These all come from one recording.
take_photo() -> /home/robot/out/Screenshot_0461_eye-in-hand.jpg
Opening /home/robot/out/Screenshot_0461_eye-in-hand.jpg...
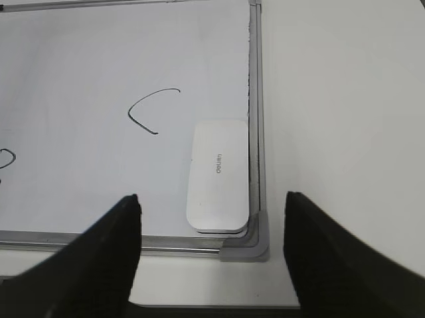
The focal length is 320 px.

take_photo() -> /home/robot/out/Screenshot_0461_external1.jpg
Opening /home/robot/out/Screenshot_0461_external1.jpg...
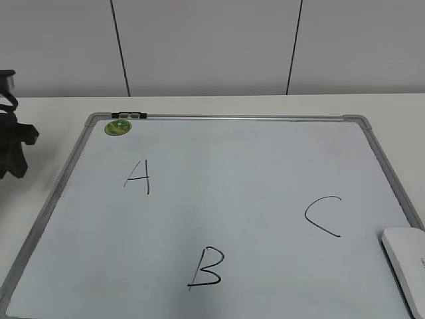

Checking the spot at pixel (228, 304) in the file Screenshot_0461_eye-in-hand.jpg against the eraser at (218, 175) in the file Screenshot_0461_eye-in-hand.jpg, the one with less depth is the spot at pixel (228, 304) in the file Screenshot_0461_eye-in-hand.jpg.
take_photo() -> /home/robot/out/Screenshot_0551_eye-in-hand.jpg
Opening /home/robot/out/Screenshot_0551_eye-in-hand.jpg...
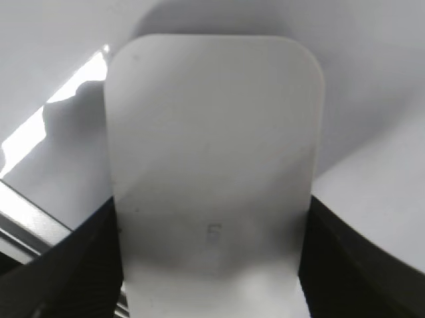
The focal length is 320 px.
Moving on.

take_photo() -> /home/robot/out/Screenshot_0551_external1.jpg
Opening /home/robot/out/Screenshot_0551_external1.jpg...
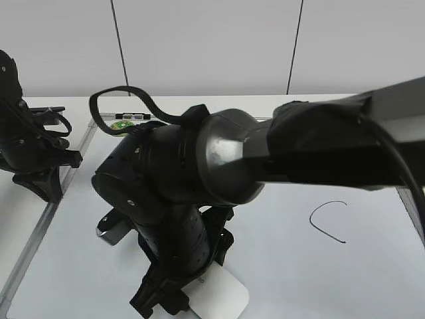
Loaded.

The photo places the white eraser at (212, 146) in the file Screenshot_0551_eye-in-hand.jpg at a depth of 9 cm.
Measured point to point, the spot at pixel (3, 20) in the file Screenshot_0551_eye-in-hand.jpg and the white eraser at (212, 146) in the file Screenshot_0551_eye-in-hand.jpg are 9 cm apart.
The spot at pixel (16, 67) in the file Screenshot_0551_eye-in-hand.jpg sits 12 cm from the camera.
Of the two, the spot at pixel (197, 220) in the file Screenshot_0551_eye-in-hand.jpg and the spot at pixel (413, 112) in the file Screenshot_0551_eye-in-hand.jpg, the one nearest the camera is the spot at pixel (197, 220) in the file Screenshot_0551_eye-in-hand.jpg.
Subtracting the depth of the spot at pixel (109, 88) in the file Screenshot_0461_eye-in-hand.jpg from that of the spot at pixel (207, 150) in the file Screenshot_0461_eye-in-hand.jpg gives -8 cm.
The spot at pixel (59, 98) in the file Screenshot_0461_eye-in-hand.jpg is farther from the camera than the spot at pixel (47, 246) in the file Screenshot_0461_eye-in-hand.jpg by 12 cm.
